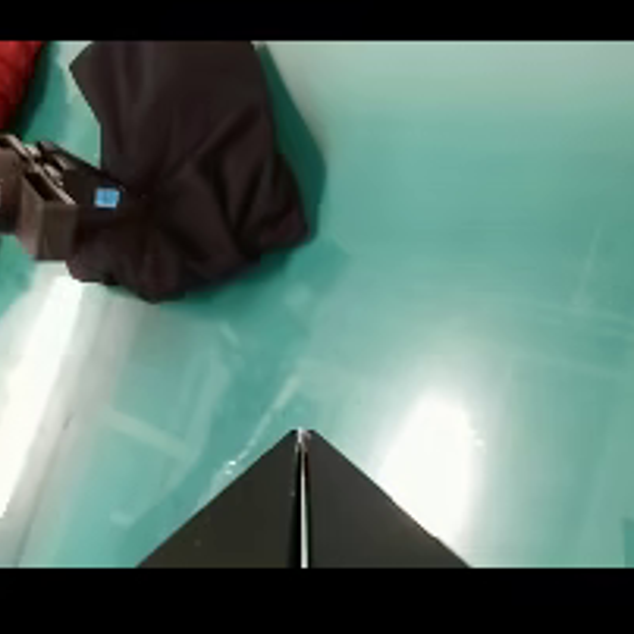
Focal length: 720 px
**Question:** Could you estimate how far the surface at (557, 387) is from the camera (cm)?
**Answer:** 44 centimeters

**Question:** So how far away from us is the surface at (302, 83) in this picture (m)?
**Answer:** 0.59 meters

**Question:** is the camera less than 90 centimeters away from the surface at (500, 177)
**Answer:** yes

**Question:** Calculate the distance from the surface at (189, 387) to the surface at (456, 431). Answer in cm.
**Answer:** 21 centimeters

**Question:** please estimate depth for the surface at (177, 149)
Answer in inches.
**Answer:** 21 inches

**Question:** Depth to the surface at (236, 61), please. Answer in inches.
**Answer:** 21 inches

